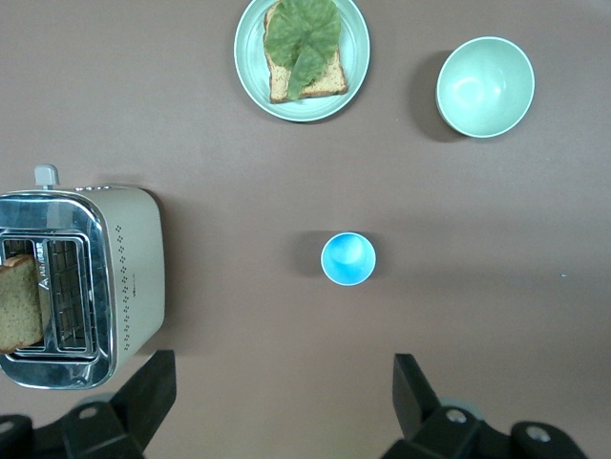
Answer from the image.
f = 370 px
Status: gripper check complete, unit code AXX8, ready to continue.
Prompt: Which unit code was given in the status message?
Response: AXX8

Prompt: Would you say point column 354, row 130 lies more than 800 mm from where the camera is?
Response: no

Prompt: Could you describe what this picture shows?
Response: A view from above shows a toaster holding a slice of bread, a plate with bread and a green leaf on it, a bowl and a small blue cup, with dark gripper fingers at the bottom edge.

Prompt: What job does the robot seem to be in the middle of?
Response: Making a sandwich or toast

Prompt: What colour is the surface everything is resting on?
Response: The surface is a greyish brown.

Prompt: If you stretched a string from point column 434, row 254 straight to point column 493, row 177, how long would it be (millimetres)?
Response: 152

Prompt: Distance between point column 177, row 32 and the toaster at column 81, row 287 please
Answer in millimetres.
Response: 394

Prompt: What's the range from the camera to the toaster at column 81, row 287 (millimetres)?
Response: 444

